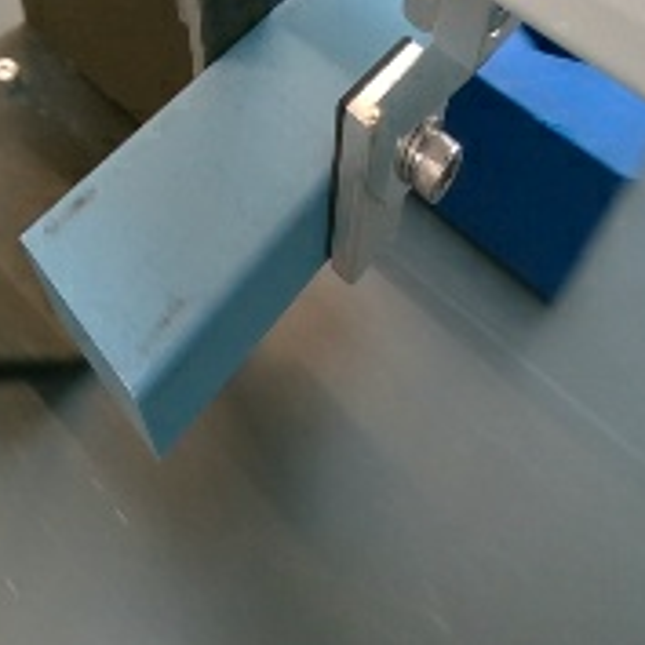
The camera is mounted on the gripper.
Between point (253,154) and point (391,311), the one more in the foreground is point (253,154).
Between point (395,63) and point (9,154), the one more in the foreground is point (395,63).
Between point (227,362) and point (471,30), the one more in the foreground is point (471,30).
